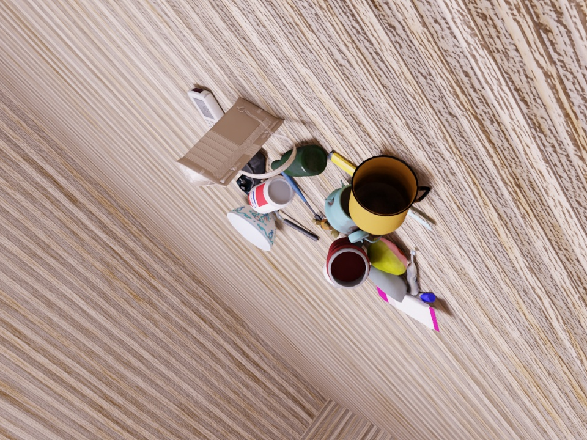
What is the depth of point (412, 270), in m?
1.128
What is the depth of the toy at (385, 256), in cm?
112.7
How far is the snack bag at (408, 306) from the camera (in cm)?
124.9
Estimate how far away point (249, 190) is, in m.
1.318
